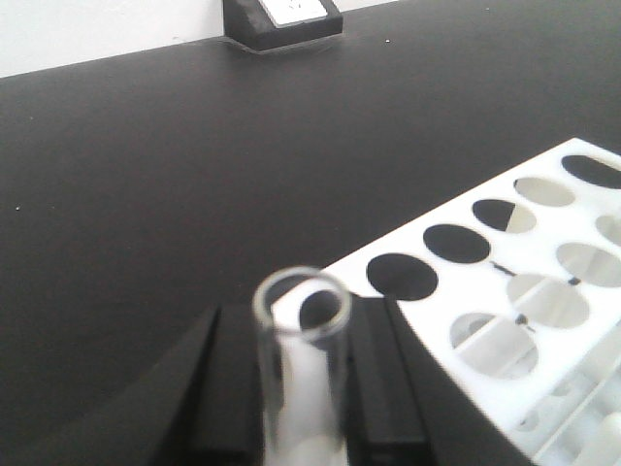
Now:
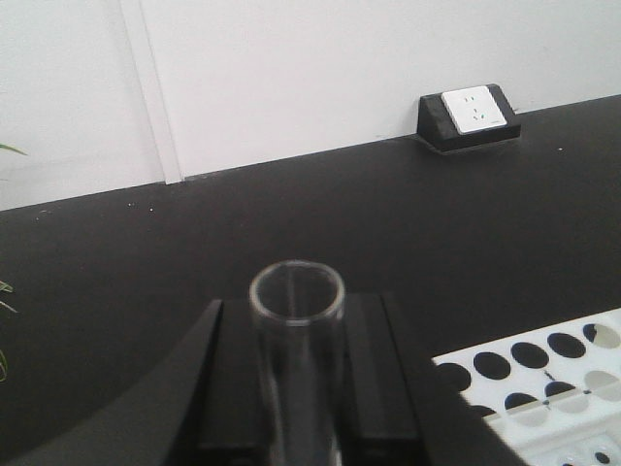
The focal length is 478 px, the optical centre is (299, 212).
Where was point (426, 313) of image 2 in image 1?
[268, 236]
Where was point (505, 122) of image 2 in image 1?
[325, 13]
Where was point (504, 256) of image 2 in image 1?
[354, 151]
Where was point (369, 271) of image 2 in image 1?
[177, 195]
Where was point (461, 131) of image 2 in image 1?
[277, 23]
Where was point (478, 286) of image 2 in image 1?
[332, 190]
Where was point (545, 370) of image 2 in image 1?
[492, 261]
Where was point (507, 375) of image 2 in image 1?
[436, 286]
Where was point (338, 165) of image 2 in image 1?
[122, 74]
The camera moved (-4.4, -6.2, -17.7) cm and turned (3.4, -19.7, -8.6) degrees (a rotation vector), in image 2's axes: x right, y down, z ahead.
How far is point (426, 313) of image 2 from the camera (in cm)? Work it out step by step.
Match in image 1: (268, 236)
Lens distortion: small
With the camera's turn undone = (268, 236) rotated by (-3.4, 19.7, 8.6) degrees = (430, 274)
Disparity in y = 274 - 313 = -39 px
Pixels from centre = 274 - 212 = 62 px
Depth = (focal length * move down - pixels from centre * move ahead) / disparity = (478 * (-6.2) - 62 * (-17.7)) / (-39) = (-2963.6 - (-1097.4)) / (-39) = -1866.2 / (-39) = 47.9 cm
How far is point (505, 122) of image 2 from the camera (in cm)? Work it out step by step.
Match in image 1: (325, 13)
Lens distortion: small
With the camera's turn undone = (325, 13) rotated by (-3.4, 19.7, 8.6) degrees = (528, 48)
Disparity in y = 48 - 122 = -74 px
Pixels from centre = 48 - 212 = -164 px
Depth = (focal length * move down - pixels from centre * move ahead) / disparity = (478 * (-6.2) - (-164) * (-17.7)) / (-74) = (-2963.6 - 2902.8) / (-74) = -5866.4 / (-74) = 79.3 cm
